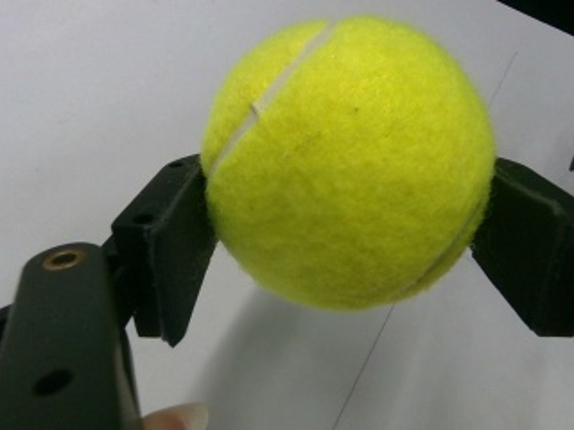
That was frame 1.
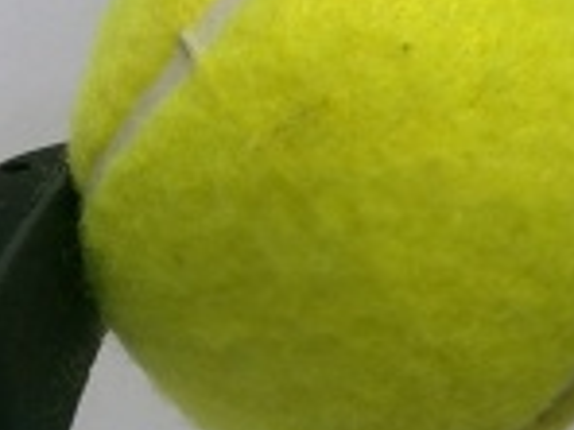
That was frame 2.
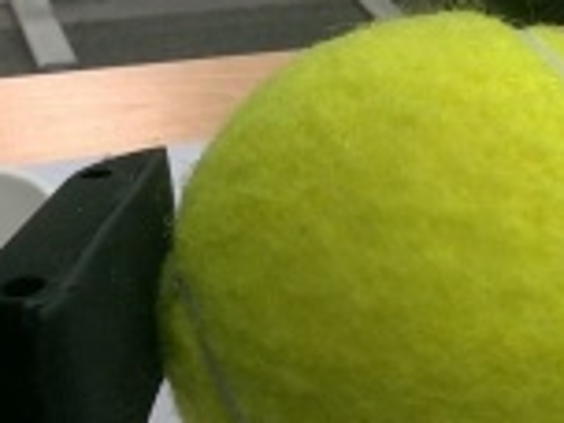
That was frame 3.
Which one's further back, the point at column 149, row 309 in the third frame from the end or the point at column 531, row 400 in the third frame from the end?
the point at column 531, row 400 in the third frame from the end
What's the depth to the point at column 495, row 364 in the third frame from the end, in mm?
about 157mm
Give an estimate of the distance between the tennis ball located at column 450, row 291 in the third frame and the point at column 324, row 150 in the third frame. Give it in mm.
about 19mm
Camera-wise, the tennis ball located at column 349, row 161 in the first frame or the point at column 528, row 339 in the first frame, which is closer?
the tennis ball located at column 349, row 161 in the first frame
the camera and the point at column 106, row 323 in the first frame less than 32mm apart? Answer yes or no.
no
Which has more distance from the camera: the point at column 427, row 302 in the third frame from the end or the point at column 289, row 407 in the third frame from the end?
the point at column 427, row 302 in the third frame from the end
